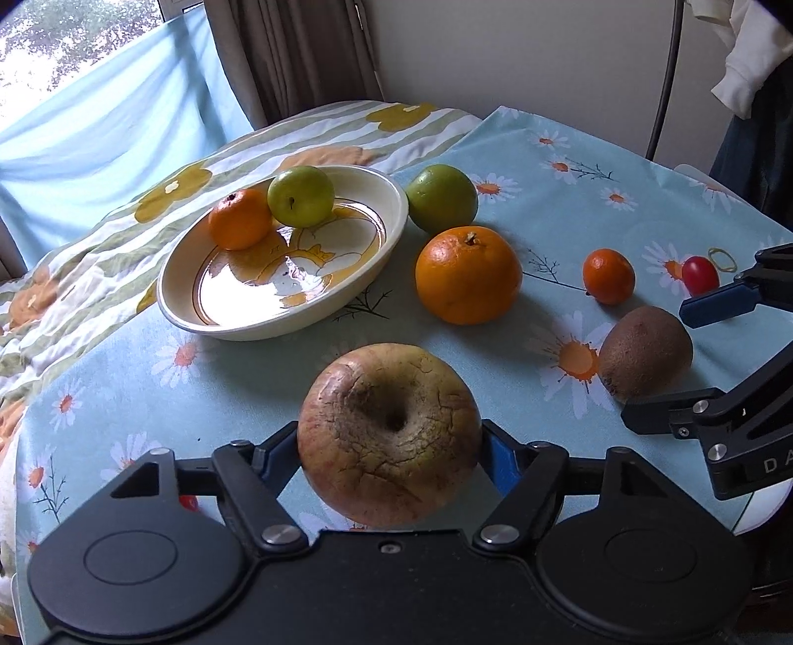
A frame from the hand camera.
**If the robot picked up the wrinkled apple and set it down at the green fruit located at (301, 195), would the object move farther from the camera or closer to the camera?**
Farther.

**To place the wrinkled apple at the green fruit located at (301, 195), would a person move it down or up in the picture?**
Up.

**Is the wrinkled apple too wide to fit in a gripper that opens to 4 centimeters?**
Yes.

